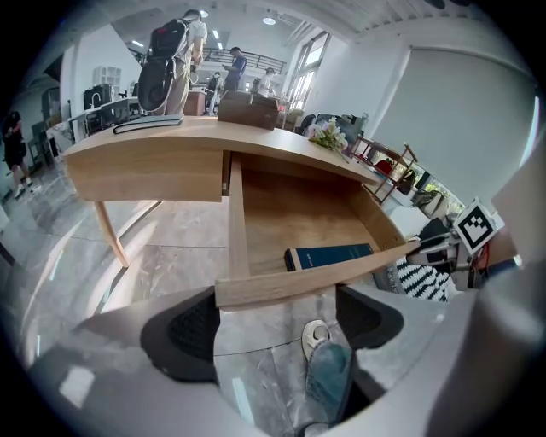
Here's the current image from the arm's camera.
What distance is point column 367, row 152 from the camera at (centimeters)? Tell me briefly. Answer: Point column 367, row 152 is at a depth of 152.7 centimeters.
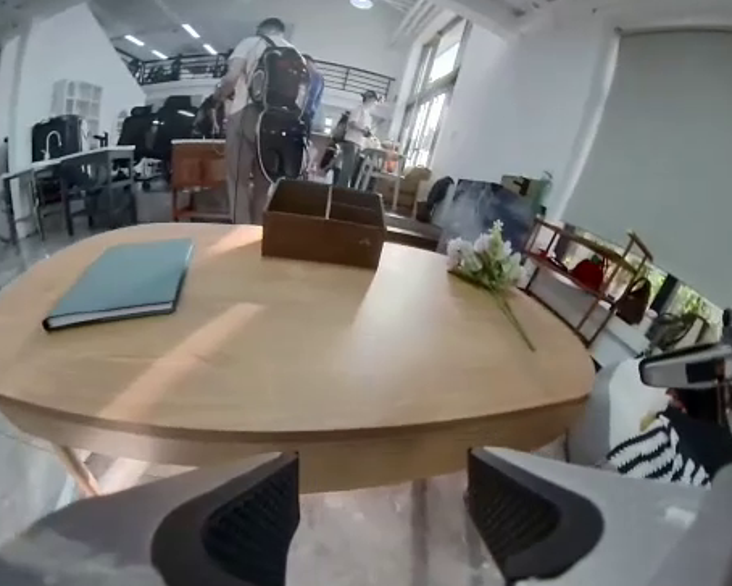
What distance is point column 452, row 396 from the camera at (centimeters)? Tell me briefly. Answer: Point column 452, row 396 is at a depth of 17.8 centimeters.
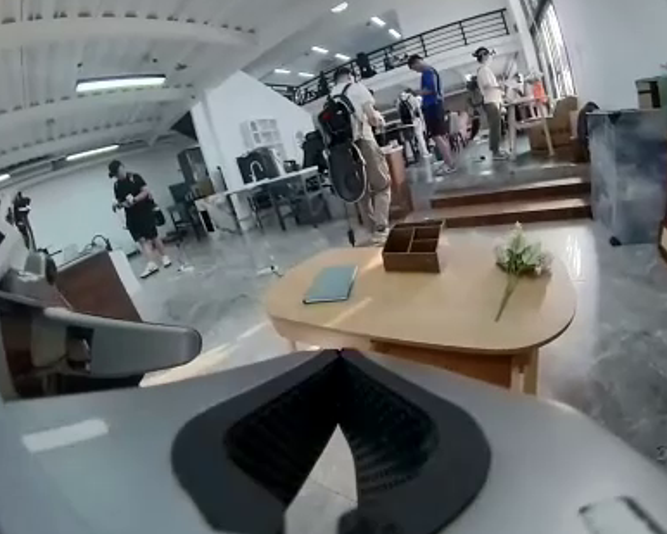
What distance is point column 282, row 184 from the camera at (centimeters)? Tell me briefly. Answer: Point column 282, row 184 is at a depth of 377.2 centimeters.
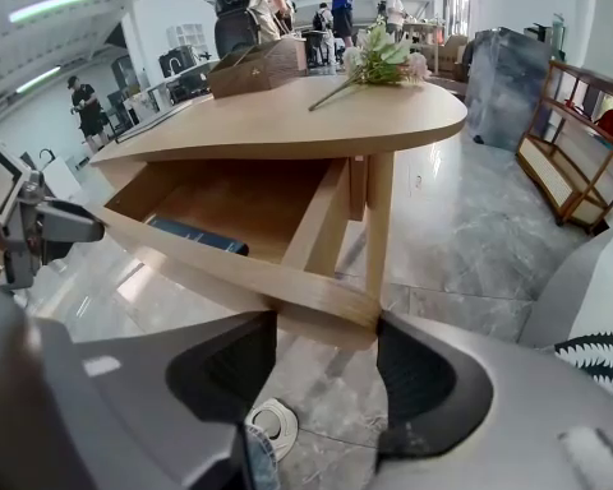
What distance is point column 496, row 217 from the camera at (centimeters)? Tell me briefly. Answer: Point column 496, row 217 is at a depth of 54.4 centimeters.
